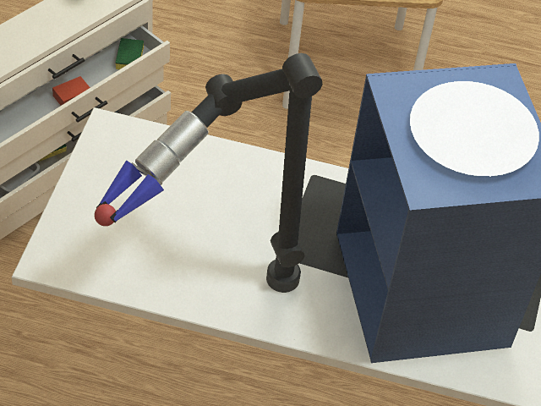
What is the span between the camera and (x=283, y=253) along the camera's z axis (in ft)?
8.259

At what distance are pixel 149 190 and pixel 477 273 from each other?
2.030 ft

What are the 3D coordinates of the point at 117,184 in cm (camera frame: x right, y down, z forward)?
(-27.5, -3.3, 229.4)

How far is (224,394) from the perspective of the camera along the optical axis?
325.5 cm

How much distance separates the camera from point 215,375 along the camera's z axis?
10.789 ft

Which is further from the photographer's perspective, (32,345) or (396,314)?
(32,345)

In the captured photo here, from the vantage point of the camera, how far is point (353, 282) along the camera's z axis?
8.644 ft

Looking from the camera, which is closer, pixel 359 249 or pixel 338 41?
pixel 359 249

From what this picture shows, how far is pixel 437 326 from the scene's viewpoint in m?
2.455

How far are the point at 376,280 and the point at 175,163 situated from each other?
576mm

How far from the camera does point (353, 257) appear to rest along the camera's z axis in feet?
8.779

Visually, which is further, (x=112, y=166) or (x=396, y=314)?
(x=112, y=166)

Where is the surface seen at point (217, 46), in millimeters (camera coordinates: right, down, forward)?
(-169, -499, 4079)

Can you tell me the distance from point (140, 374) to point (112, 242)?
27.98 inches

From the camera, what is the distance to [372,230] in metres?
2.424

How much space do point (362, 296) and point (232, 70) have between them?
1.559 metres

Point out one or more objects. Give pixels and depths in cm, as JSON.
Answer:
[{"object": "plate", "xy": [474, 128], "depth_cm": 228.4}]

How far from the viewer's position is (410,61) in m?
4.106
